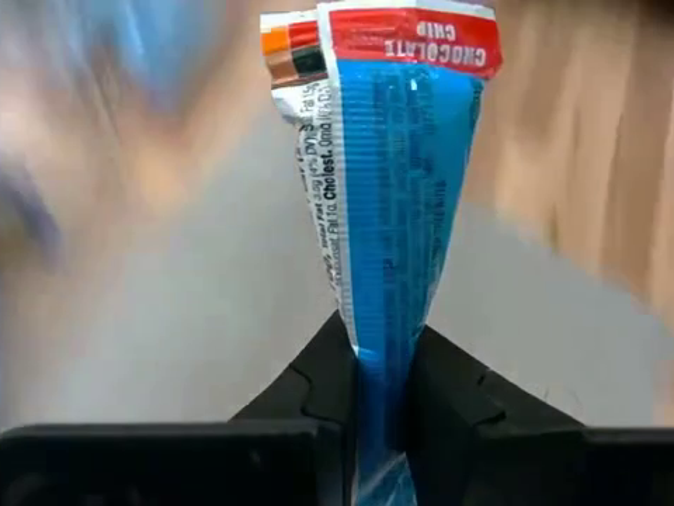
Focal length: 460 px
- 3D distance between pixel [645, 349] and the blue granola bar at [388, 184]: 33.7 cm
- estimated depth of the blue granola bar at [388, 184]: 6.8 cm
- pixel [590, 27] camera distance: 39.6 cm
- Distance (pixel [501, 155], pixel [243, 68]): 20.3 cm
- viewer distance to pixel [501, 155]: 34.4 cm
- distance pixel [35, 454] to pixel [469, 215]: 31.8 cm
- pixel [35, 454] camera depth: 3.4 cm
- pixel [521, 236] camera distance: 32.7 cm
